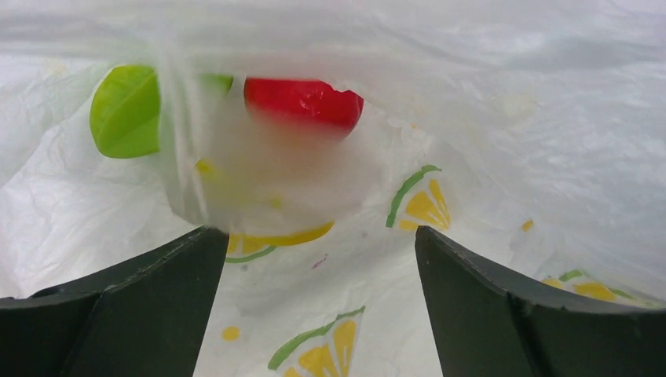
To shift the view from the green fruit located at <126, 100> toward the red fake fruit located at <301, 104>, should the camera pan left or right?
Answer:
Right.
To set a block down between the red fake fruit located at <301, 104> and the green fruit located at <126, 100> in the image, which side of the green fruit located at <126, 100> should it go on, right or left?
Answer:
Right.
